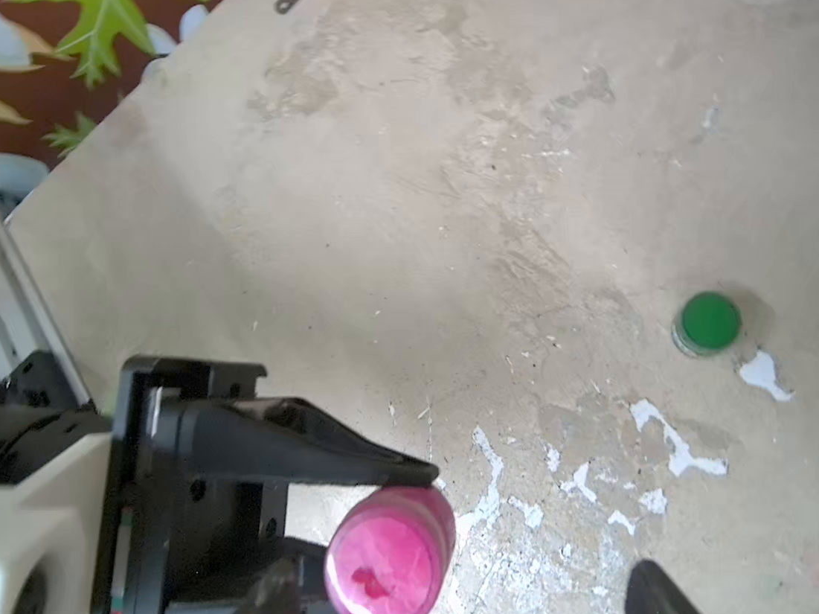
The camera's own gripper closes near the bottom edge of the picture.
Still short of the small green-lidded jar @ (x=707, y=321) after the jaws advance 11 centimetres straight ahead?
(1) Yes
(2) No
1
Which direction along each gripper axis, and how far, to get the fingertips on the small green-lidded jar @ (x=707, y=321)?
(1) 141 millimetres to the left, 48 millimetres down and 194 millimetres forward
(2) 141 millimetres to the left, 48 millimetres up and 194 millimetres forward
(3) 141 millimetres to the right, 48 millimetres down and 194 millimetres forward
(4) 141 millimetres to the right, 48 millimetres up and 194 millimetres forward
3
